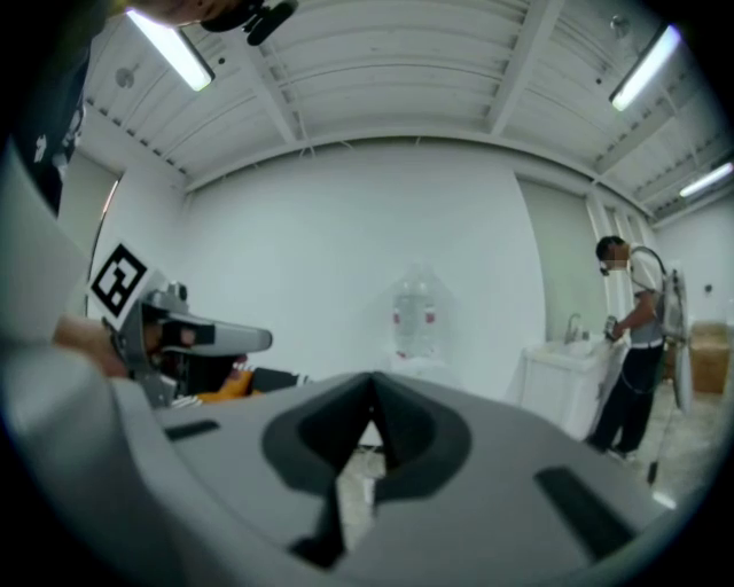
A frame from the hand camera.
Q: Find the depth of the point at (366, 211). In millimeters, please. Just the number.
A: 1297
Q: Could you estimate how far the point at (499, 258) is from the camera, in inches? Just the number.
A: 44.4
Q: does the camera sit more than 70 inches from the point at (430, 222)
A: No.
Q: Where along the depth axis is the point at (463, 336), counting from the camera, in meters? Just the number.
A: 1.090
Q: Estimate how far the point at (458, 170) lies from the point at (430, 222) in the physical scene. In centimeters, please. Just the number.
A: 65.3
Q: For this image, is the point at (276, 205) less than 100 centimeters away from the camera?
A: No.
